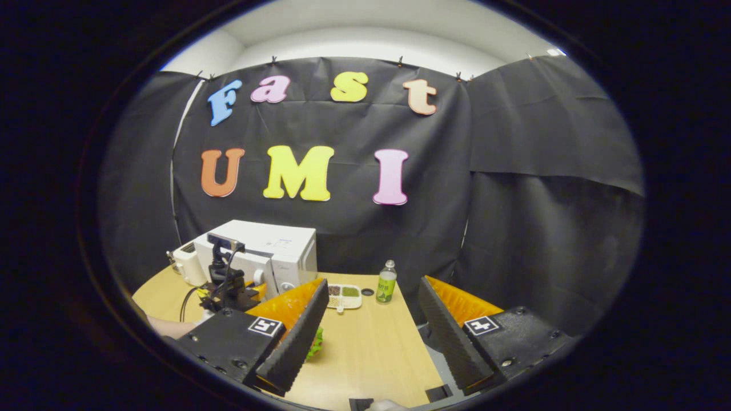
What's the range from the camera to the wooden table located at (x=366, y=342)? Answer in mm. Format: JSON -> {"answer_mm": 399}
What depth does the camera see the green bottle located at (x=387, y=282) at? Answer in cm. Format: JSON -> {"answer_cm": 57.5}
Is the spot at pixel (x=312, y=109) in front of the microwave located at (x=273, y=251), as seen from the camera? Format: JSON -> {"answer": false}
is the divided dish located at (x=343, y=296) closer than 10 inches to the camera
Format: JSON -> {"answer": false}
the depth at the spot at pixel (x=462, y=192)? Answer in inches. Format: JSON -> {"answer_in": 34.0}
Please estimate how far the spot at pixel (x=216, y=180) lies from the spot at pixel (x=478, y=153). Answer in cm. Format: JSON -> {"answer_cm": 147.6}
